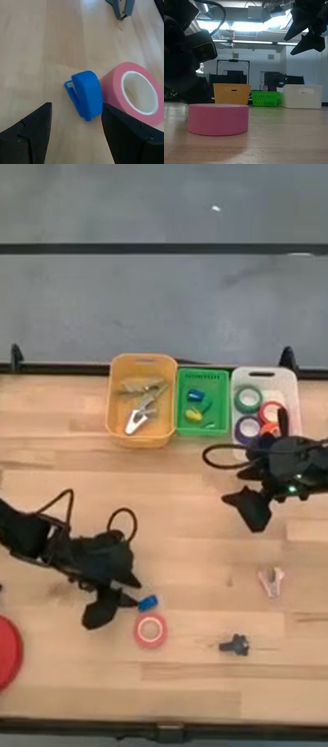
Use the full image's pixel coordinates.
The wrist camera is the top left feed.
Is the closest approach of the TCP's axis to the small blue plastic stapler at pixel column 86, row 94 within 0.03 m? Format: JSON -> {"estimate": true}
